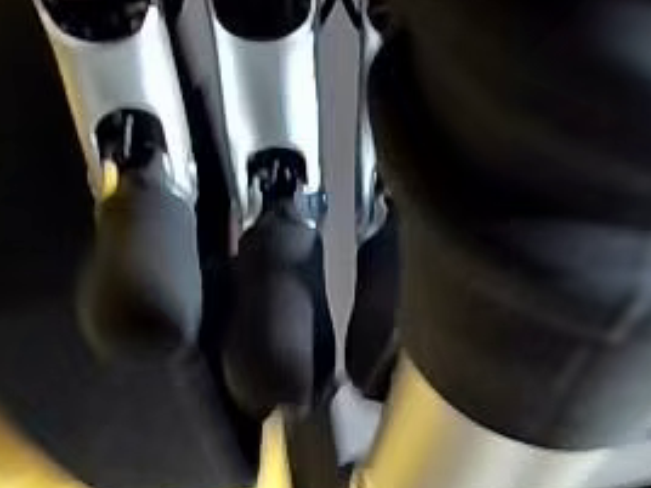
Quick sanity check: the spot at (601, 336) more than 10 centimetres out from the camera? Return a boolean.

False

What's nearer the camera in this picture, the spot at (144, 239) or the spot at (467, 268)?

Should be the spot at (467, 268).

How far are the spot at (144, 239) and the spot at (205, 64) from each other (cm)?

roughly 2.9 centimetres

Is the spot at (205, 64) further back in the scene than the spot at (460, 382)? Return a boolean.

True

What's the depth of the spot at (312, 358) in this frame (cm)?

12.9 centimetres, roughly.

